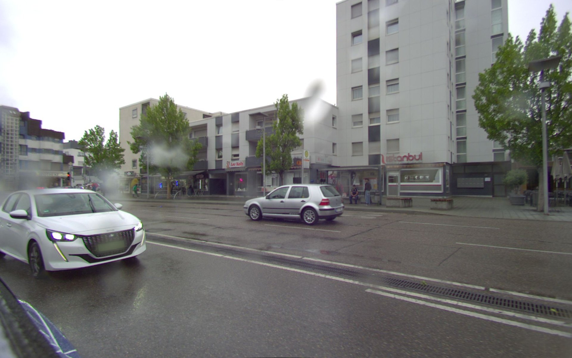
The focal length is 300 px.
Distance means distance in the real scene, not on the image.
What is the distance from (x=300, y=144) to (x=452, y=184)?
641 inches

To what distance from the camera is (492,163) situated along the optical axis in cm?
2690

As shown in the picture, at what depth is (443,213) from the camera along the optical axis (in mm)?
12720

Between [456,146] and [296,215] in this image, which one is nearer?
[296,215]

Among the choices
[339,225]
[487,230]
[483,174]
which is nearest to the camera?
[487,230]

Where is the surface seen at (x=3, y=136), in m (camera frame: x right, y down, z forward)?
(-63.60, -9.27, 67.89)

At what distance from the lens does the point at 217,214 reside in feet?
47.3

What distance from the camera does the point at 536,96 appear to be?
48.0ft

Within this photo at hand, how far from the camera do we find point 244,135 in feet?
105

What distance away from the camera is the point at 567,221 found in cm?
998

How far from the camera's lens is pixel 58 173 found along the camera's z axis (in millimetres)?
75454

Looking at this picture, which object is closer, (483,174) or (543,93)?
(543,93)

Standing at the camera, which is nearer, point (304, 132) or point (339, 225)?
point (339, 225)

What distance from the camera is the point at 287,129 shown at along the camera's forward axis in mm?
22655

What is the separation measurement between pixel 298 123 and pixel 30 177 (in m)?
76.1

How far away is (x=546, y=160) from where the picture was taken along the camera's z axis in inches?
487

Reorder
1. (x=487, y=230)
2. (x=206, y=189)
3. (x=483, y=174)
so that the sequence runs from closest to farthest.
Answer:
(x=487, y=230) < (x=483, y=174) < (x=206, y=189)

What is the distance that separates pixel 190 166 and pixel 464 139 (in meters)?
28.6

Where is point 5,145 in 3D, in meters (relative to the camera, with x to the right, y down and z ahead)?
(-59.39, -6.89, 64.04)

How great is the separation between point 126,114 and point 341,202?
167 feet

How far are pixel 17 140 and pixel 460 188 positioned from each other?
279ft

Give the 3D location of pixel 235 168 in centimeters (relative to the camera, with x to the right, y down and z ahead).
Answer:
(-506, -106, 3285)

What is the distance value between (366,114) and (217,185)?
19141 millimetres
